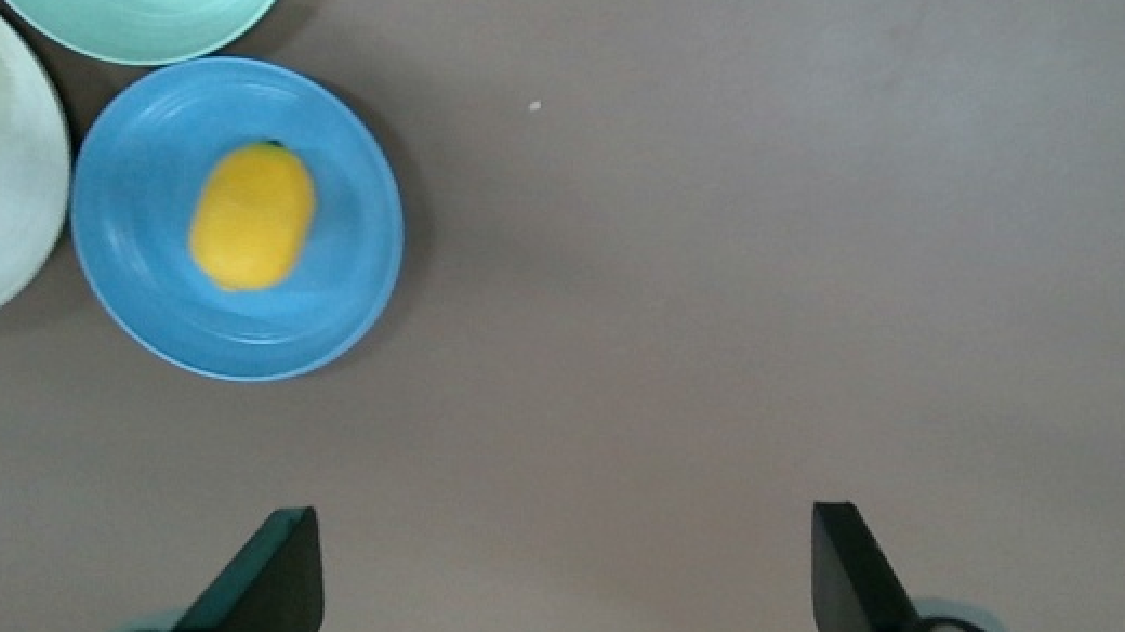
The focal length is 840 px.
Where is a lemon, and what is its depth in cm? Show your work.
Pixel: (254, 213)
Opposite edges: (229, 288), (277, 146)
Span in the image = sqrt((277 - 229)**2 + (288 - 146)**2) = 150 px
Actual span ~ 8.5 cm
Depth = focal length * actual span / span in the image = 840 * 8.5 / 150 = 47.6 cm
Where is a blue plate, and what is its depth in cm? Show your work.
Pixel: (156, 141)
Opposite edges: (115, 98), (355, 338)
Span in the image = sqrt((355 - 115)**2 + (338 - 98)**2) = 339 px
Actual span ~ 19.9 cm
Depth = focal length * actual span / span in the image = 840 * 19.9 / 339 = 49.3 cm
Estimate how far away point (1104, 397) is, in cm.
54.2
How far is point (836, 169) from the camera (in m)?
0.52
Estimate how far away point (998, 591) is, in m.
0.57
